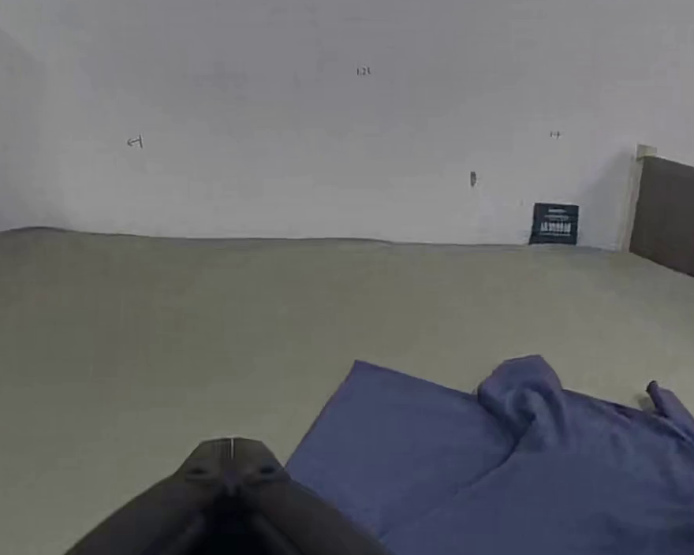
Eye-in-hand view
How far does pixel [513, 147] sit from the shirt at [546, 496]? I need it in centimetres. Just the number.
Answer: 106.5
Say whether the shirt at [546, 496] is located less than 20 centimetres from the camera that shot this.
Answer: No
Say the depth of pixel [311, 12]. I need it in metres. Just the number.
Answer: 1.061
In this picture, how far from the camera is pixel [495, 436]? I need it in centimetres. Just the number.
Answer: 51.3
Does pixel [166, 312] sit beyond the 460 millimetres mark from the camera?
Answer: Yes
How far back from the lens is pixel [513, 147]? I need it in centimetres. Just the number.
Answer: 125.9
